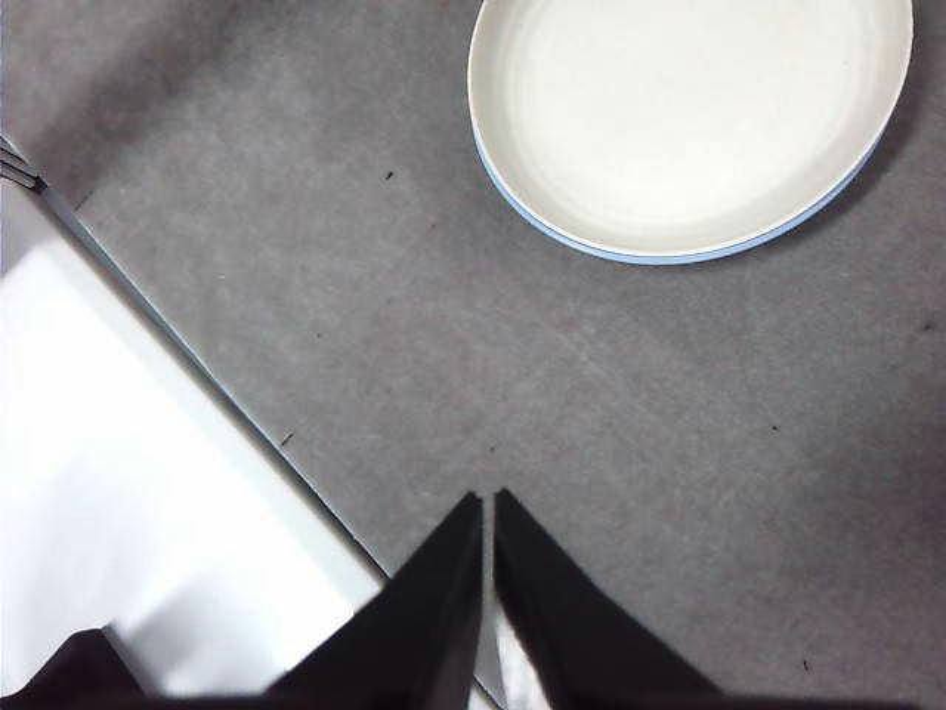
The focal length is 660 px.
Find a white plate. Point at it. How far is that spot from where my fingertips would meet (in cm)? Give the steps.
Where the fingertips would meet: pixel (490, 513), depth ≈ 12.3 cm
White plate: pixel (688, 111), depth ≈ 33.5 cm
Ahead = object depth − fingertip depth = 33.5 − 12.3 = 21.2 cm
Right of the fingertips ≈ 10.1 cm
Down from the fingertips ≈ -15.0 cm
Distance = √(ahead² + right² + down²) = √(21.2² + 10.1² + (-15.0)²) = 27.9 cm
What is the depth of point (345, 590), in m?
0.331
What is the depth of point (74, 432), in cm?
39.1
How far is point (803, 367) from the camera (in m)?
0.300
